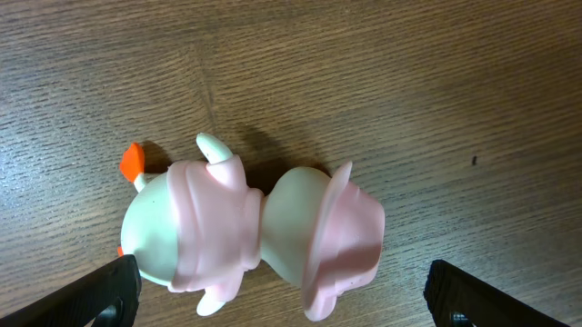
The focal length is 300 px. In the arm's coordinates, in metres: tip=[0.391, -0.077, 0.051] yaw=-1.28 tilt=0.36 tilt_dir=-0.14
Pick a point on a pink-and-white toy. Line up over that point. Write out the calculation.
Pink-and-white toy: at (205, 226)
Where the gripper would land: (281, 250)
Error right in the picture ≈ -0.027 m
Error up in the picture ≈ 0.009 m
Picture right, in the arm's axes = (cos(yaw), sin(yaw)) = (cos(-1.28), sin(-1.28)) = (0.287, -0.958)
Picture up, in the arm's axes = (-sin(yaw), cos(yaw)) = (0.958, 0.287)
Move = error right × picture right + error up × picture up = -0.027 × (0.287, -0.958) + 0.009 × (0.958, 0.287) = (0.001, 0.028) m
Goal = tip + move = (0.391, -0.077) + (0.001, 0.028) = (0.392, -0.049) m
Distance to move = √(0.001² + 0.028²) = 0.028 m
Lined up before the move (within 0.02 m)? 0.028 ≥ 0.02, so no
